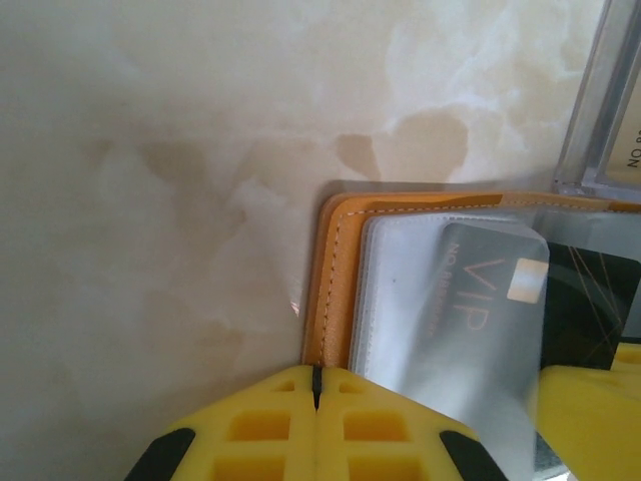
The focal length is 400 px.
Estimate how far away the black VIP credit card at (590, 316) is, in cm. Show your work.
Actual size ≈ 3.1 cm
Edge pixels: (587, 367), (595, 252)
Apparent size = √((595 − 587)² + (367 − 252)²) = 115 px
Distance = focal length × actual size ÷ apparent size = 400 × 3.1 ÷ 115 = 10.8 cm
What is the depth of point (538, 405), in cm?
10.8
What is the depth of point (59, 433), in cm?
6.9
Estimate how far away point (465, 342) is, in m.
0.103
